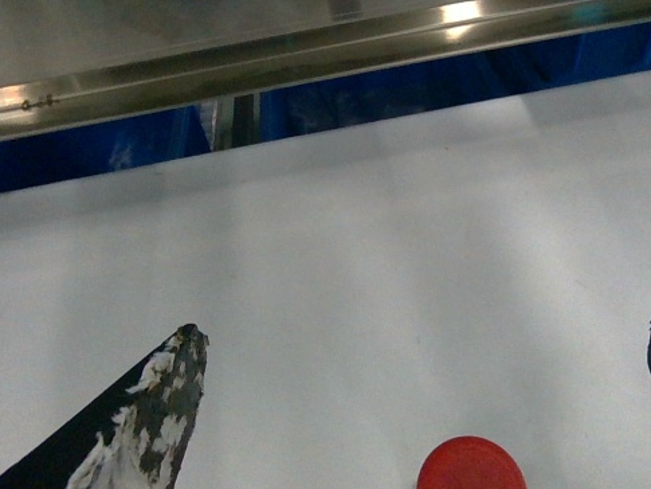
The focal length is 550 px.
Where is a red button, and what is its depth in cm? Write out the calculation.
Pixel: (471, 486)
Edges: (418, 482), (525, 482)
Size in the image = 525 − 418 = 107 px
Actual size ≈ 3.6 cm
Distance = focal length × actual size ÷ size in the image = 550 × 3.6 ÷ 107 = 18.5 cm
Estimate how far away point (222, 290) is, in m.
0.317
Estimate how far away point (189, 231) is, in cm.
34.2
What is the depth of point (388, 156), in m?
0.363
